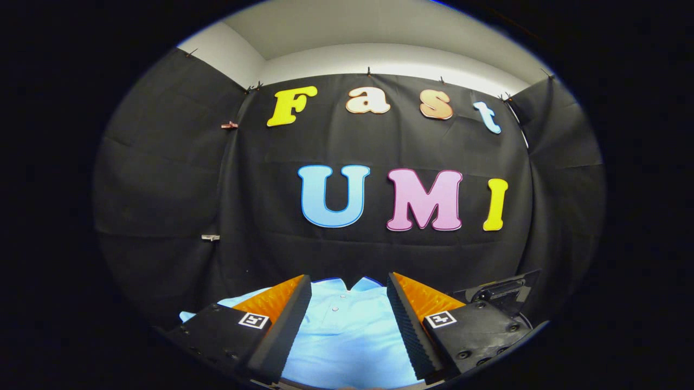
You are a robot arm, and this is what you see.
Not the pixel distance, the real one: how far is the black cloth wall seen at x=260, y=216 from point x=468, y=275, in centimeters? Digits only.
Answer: 116.0
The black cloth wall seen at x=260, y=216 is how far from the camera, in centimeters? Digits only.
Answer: 84.9
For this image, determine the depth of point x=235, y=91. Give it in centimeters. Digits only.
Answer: 78.9
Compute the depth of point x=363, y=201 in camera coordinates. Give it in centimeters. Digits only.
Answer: 80.4
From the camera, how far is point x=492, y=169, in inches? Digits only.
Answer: 29.1
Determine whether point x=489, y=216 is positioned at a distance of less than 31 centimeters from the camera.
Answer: no
